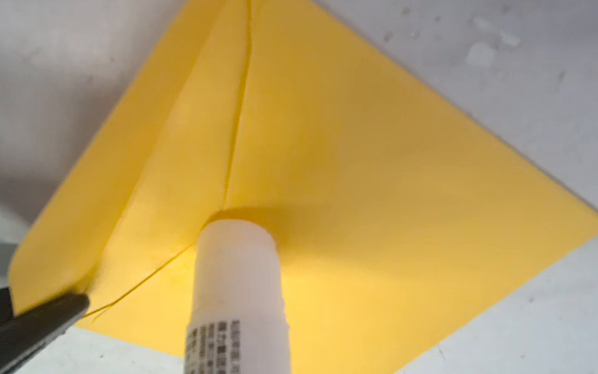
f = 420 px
Operator: If you stretched a string from the spot at (283,63) straight to the spot at (460,286), how long would it be?
Robot: about 3.3in
Operator: Depth of the glue stick seen at (238,332) from the viewer?
Robot: about 3.5in
Operator: What is the distance between the camera and the spot at (413,106)?
Robot: about 3.9in
